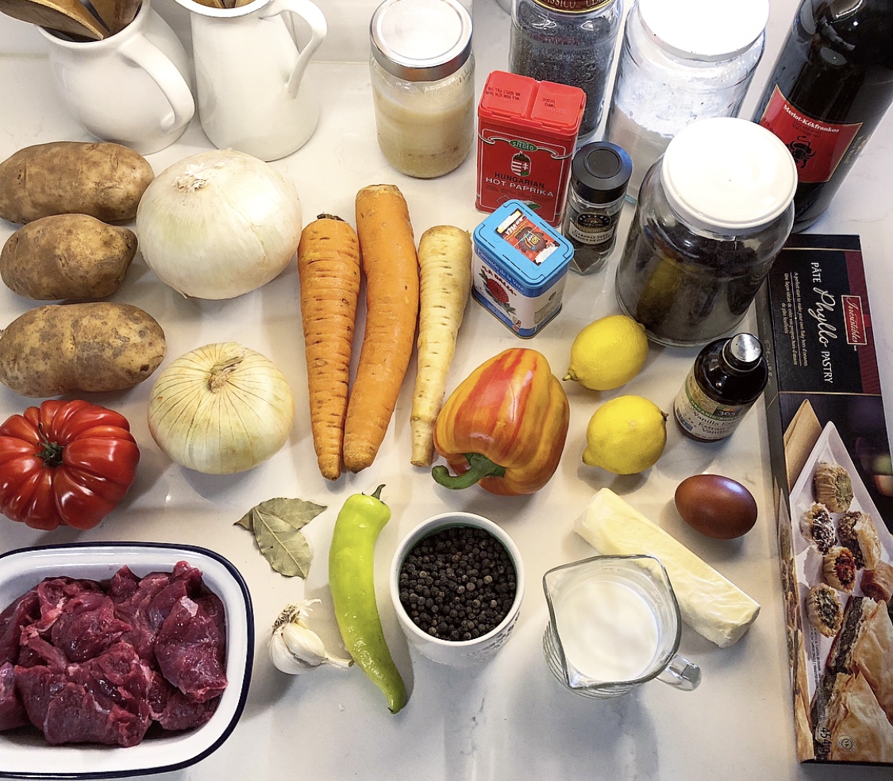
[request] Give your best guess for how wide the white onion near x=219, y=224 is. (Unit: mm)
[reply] The physical width of the white onion near x=219, y=224 comes out to 115 millimeters.
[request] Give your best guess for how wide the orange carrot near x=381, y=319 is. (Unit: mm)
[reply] The physical width of the orange carrot near x=381, y=319 comes out to 35 millimeters.
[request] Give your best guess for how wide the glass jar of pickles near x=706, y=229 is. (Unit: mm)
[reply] The physical width of the glass jar of pickles near x=706, y=229 comes out to 96 millimeters.
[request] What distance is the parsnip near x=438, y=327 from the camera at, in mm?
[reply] In this image, the depth of the parsnip near x=438, y=327 is roughly 869 millimeters.
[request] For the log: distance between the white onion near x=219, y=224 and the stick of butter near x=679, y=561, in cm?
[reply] In the real scene, the white onion near x=219, y=224 and the stick of butter near x=679, y=561 are separated by 38.6 centimeters, point to point.
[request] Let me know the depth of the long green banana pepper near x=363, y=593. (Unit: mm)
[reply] The camera sees the long green banana pepper near x=363, y=593 at a depth of 789 millimeters.
